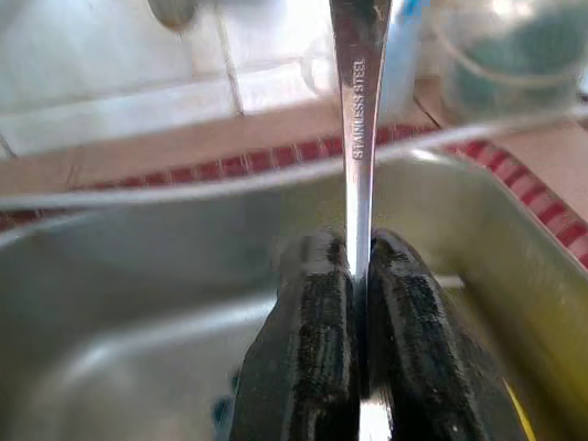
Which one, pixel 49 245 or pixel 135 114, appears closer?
pixel 49 245

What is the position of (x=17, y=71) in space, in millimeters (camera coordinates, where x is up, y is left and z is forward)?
(110, 202, 335)

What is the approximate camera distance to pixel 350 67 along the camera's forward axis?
87 millimetres

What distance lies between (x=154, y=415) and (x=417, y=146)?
0.296 m

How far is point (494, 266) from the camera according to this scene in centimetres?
32.0

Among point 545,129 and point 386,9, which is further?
point 545,129

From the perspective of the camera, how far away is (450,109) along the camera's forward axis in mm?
327

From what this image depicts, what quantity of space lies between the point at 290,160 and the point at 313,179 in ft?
0.074

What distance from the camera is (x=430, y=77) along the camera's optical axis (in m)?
0.343

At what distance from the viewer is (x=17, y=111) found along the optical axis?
0.354 metres

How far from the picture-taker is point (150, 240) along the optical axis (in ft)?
1.132

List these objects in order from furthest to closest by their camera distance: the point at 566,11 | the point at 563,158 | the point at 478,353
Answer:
1. the point at 563,158
2. the point at 566,11
3. the point at 478,353

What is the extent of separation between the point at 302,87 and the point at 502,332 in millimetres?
256

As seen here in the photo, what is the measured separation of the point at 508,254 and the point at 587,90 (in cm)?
16.0

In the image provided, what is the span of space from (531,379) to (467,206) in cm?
13.0

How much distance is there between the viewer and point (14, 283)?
0.326 meters

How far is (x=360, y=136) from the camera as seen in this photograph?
0.088 metres

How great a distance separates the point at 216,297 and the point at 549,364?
263mm

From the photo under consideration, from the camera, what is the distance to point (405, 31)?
0.304 metres

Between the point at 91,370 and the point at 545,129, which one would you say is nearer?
the point at 545,129

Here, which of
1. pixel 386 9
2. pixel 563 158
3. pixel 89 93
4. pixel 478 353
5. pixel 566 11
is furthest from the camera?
pixel 89 93

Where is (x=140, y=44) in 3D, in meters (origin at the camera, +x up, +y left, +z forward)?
(0.133, 0.115, 0.339)

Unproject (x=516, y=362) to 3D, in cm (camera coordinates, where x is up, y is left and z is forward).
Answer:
(-10.2, -16.1, 31.3)
